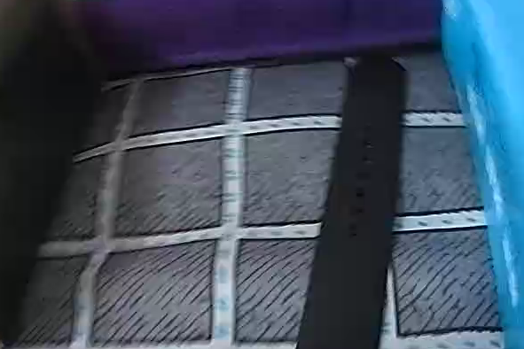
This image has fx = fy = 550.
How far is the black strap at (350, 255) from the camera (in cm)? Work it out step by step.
Physical span ≈ 2.1 cm
Edge pixels: (316, 248), (389, 263)
Span in pixels = sqrt((389 - 316)^2 + (263 - 248)^2) = 75 px
Depth = focal length * physical span / span in pixels = 550 * 2.1 / 75 = 15.4 cm
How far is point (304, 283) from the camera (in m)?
0.15
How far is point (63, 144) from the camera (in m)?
0.18
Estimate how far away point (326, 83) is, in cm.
18.5
